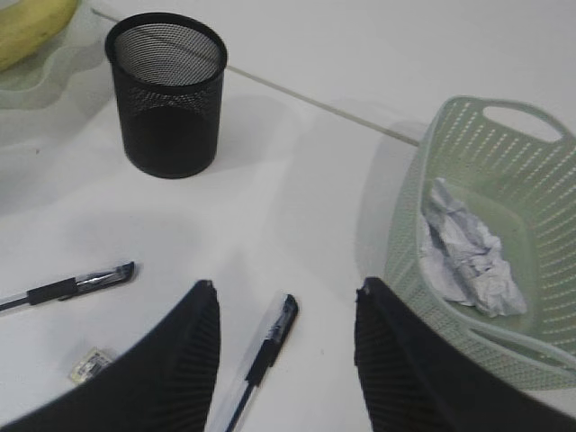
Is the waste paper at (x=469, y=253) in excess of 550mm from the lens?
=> No.
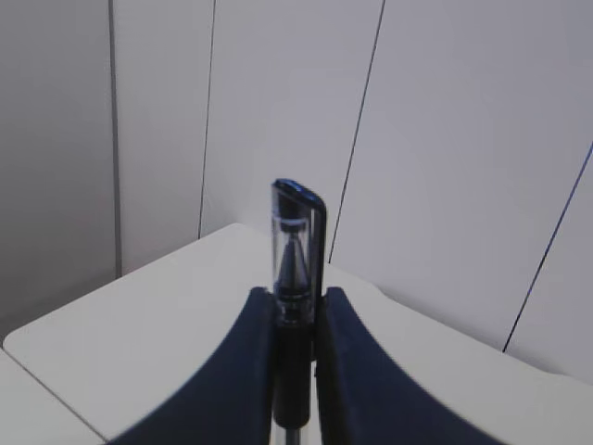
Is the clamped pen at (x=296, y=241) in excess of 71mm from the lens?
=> Yes.
